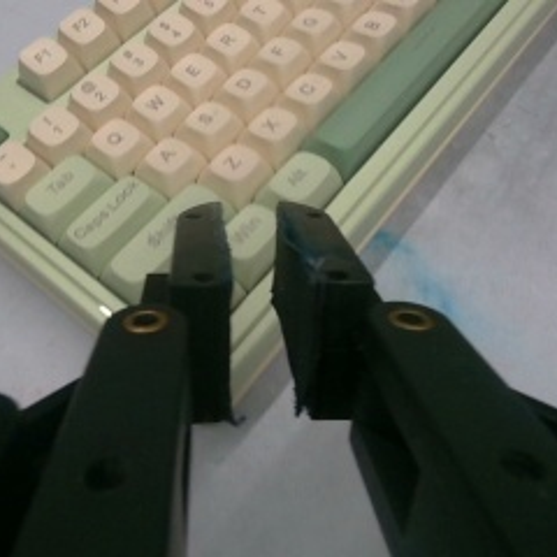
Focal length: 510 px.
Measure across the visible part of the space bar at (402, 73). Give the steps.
True span: about 1.7 cm
Edges: (386, 58), (424, 92)
Span in pixels = sqrt((424 - 386)^2 + (92 - 58)^2) = 51 px
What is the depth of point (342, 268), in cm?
8.5
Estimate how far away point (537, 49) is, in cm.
19.8
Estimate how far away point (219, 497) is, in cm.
13.5
